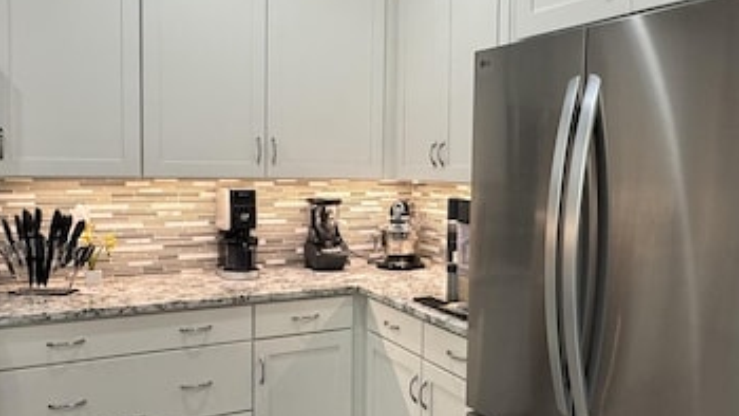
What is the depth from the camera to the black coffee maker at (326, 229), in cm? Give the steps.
Edges: (326, 197), (326, 271)
Real size across the view ~ 36.5 cm
Size in the image = 271 - 197 = 74 px
Focal length ~ 680 px
Depth = focal length * real size / size in the image = 680 * 36.5 / 74 = 335.4 cm
